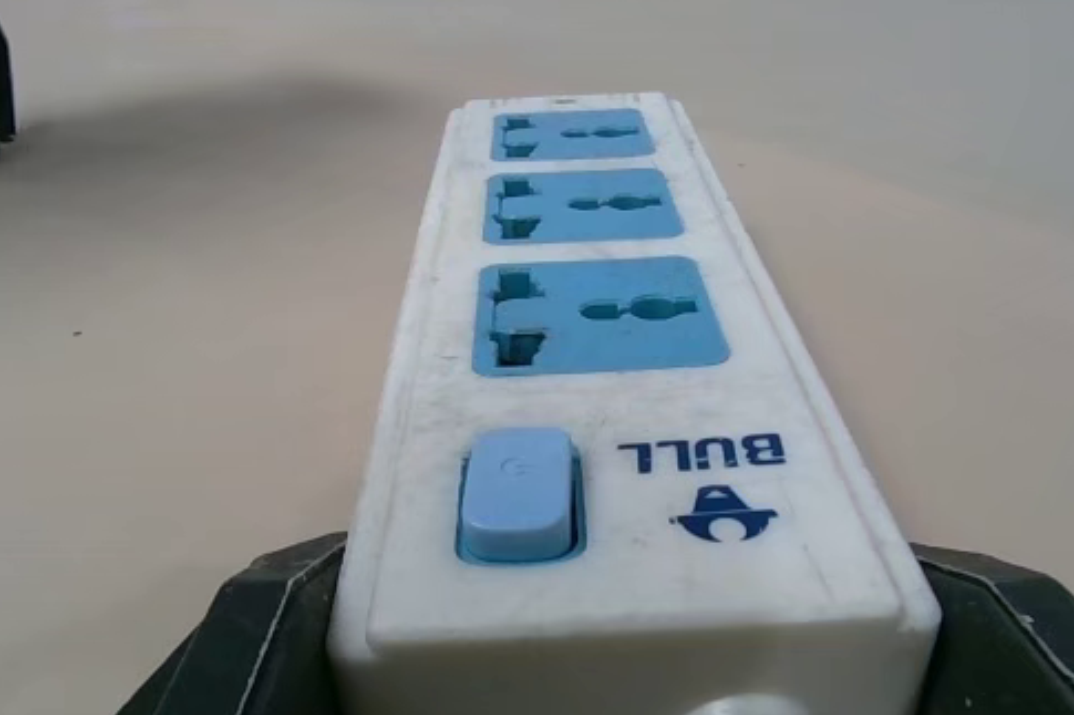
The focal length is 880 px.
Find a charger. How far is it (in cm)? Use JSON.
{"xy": [632, 581], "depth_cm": 7.8}
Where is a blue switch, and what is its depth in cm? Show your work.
Location: (519, 481)
Edges: (463, 494), (576, 494)
Apparent size = 576 − 463 = 113 px
True size ≈ 1.1 cm
Depth = focal length × true size ÷ apparent size = 880 × 1.1 ÷ 113 = 8.6 cm
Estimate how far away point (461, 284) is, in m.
0.127
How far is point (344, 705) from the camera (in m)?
0.078
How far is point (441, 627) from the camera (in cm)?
7.4
